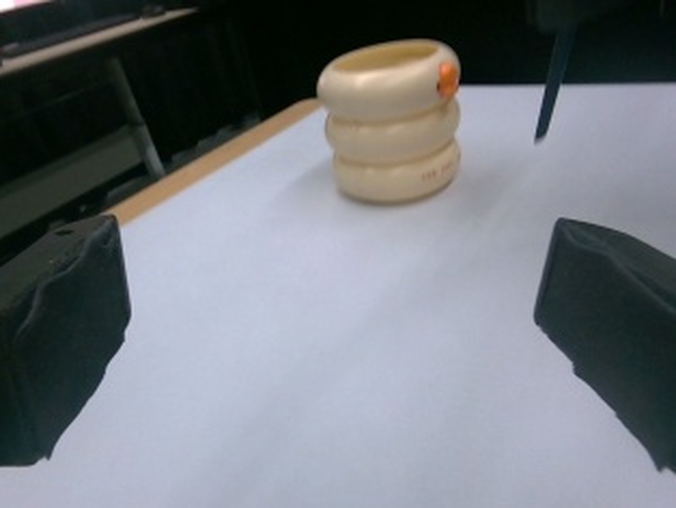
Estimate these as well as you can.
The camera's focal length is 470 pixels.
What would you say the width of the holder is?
That'd be about 3.9 inches.
